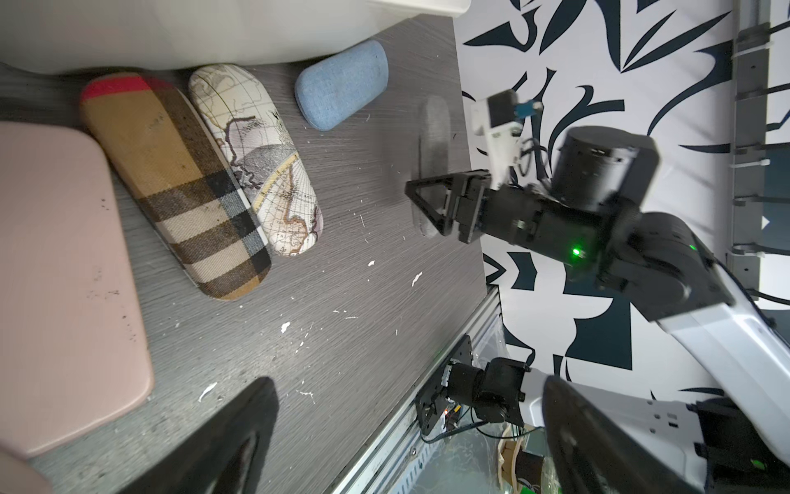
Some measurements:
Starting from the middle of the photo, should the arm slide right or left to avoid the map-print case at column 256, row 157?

Right

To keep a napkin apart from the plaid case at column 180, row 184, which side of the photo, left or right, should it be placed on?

Right

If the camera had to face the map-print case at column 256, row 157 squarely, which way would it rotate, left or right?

Left

